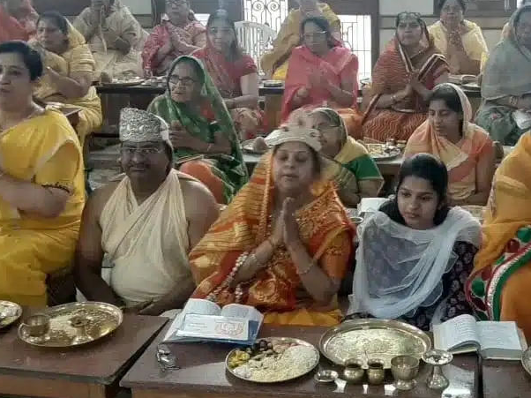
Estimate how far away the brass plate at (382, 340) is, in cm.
271.3
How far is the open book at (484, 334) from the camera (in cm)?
265.2
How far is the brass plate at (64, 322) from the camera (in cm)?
281.4
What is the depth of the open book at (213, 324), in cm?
274.0
